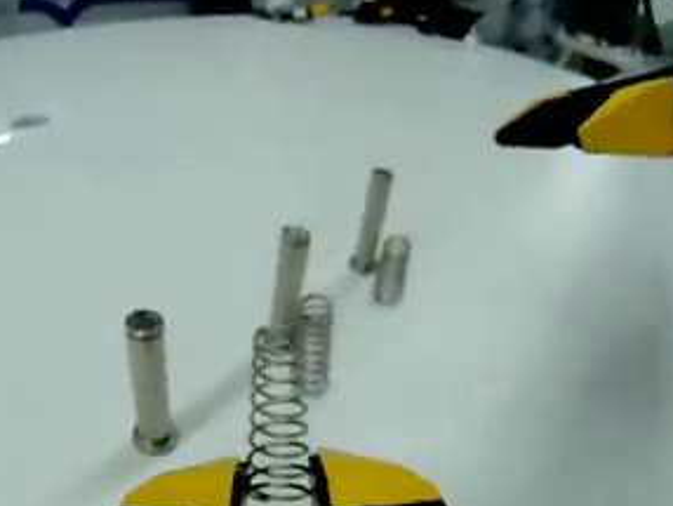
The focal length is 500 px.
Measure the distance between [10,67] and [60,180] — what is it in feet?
1.444

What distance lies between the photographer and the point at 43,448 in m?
0.148

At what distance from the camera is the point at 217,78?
23.98 inches

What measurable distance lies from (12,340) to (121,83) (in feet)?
1.466

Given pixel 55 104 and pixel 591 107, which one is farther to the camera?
pixel 55 104

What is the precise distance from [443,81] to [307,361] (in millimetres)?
739

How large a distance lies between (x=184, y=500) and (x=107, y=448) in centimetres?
9.4

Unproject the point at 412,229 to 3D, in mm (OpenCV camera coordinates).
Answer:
(52, -16, 338)

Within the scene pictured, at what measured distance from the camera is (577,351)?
0.822 feet

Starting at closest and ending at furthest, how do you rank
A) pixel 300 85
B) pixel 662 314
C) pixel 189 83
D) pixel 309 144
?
pixel 662 314 < pixel 309 144 < pixel 189 83 < pixel 300 85

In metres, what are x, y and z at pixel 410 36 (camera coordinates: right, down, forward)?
(0.241, -0.650, 1.408)

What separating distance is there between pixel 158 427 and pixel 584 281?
0.286 metres

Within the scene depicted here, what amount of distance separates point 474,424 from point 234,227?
0.183 m

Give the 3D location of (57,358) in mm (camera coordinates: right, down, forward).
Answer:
(-117, 47, 185)

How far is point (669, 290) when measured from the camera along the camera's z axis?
0.327 meters

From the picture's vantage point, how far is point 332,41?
1.042m

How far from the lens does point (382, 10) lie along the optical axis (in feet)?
5.007

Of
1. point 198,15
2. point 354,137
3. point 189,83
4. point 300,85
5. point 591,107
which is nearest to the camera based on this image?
point 591,107

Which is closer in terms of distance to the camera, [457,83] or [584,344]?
[584,344]

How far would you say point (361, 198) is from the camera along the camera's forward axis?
363 mm

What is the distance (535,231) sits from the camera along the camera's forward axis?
0.367m

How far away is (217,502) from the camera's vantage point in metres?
0.084

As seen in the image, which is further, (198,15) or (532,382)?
(198,15)
